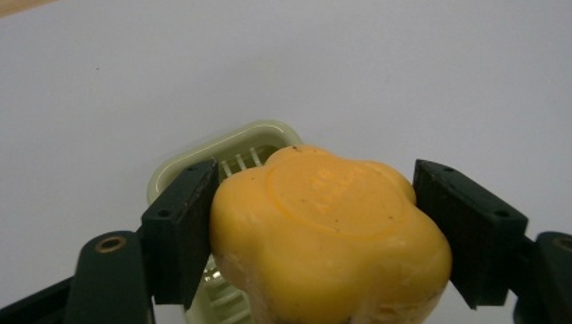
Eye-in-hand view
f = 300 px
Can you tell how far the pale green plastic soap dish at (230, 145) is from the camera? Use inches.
6

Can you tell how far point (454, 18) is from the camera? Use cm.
24

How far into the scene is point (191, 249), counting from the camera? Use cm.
7

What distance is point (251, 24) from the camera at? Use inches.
9

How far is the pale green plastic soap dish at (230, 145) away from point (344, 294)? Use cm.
12

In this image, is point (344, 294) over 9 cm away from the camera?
No

